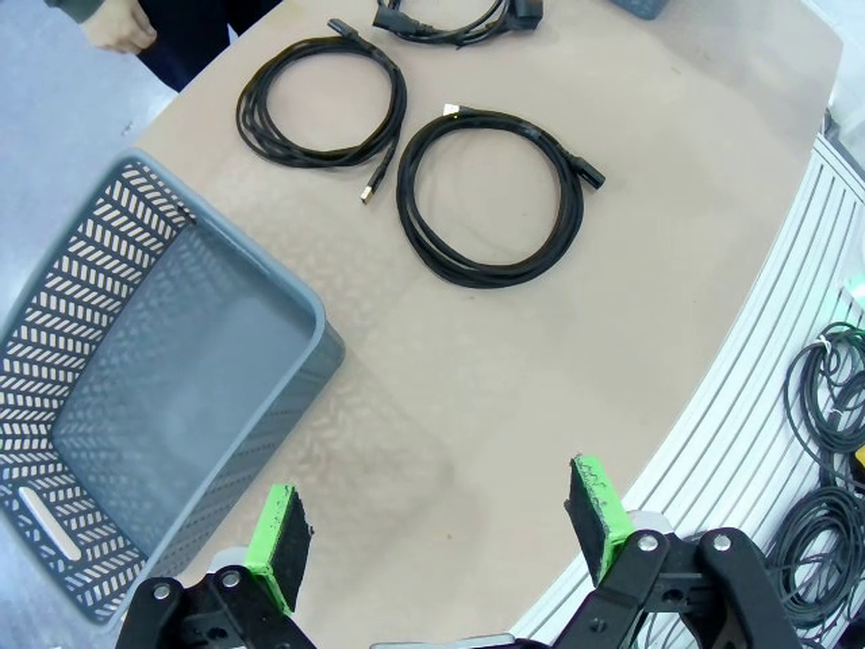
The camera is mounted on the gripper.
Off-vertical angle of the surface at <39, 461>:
1 degree
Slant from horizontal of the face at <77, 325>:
87 degrees
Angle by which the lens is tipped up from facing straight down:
9 degrees
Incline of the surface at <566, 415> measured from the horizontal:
0 degrees
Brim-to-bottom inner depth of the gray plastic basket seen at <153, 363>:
0.125 meters
